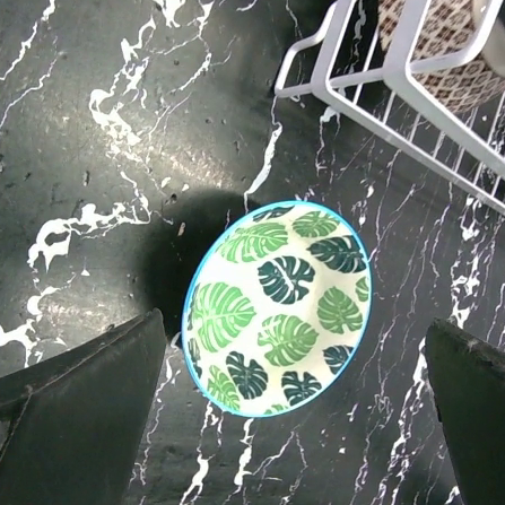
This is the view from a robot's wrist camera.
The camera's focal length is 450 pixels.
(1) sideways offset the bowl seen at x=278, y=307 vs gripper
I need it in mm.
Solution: 12 mm to the left or so.
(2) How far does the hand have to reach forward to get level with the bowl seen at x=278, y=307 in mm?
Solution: Estimated 85 mm.
